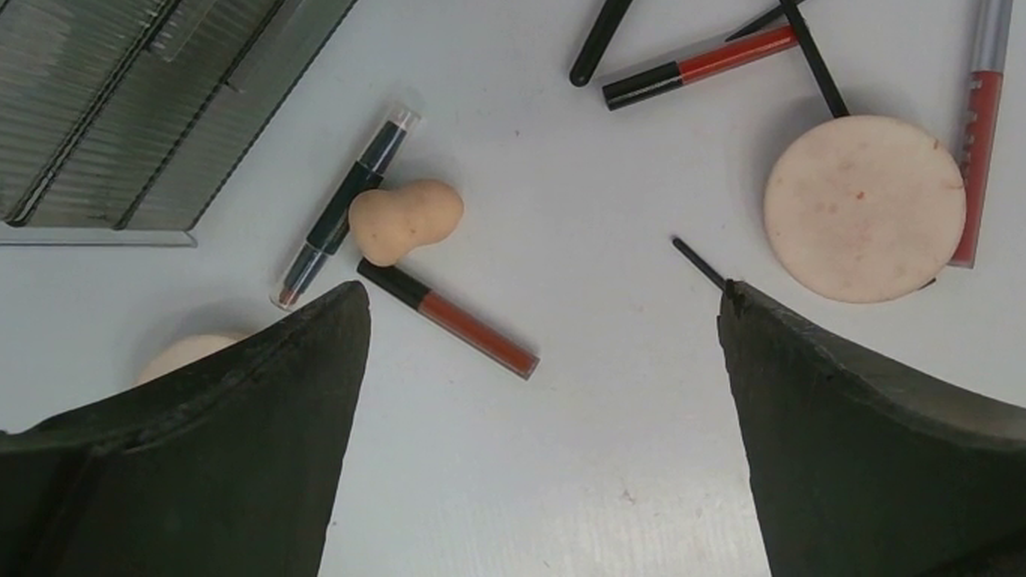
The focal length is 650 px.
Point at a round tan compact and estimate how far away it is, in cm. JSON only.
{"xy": [863, 197], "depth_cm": 29.4}
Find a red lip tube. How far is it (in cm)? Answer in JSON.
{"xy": [995, 9], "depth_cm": 30.5}
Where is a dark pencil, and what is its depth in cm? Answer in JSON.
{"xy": [819, 66], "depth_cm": 30.5}
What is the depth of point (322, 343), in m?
0.12
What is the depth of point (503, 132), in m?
0.34
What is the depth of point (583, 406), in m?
0.33
